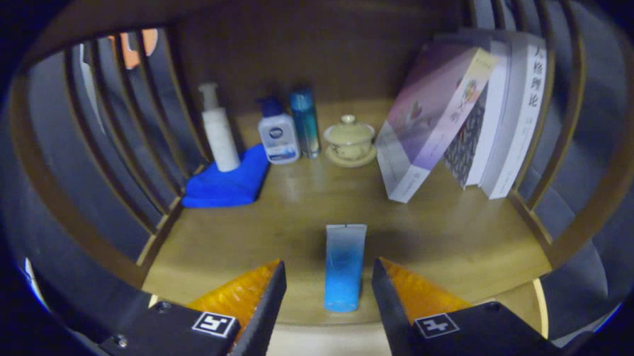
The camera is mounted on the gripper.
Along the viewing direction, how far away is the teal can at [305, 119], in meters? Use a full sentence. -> The range from the camera to the teal can at [305, 119] is 0.369 m.
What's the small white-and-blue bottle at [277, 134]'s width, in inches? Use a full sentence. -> The real-world width of the small white-and-blue bottle at [277, 134] is close to 2.4 in.
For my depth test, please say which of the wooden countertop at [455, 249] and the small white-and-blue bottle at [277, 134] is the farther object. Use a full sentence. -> Between the wooden countertop at [455, 249] and the small white-and-blue bottle at [277, 134], the one lying at greater depth is the small white-and-blue bottle.
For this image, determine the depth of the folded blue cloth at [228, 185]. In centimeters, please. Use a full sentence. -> The folded blue cloth at [228, 185] appears at a camera distance of 32.8 cm.
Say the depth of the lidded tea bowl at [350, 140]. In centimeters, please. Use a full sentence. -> The distance between the lens and the lidded tea bowl at [350, 140] is 34.1 cm.
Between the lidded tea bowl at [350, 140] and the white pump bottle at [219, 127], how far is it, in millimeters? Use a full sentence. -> The distance from the white pump bottle at [219, 127] to the lidded tea bowl at [350, 140] is 224 mm.
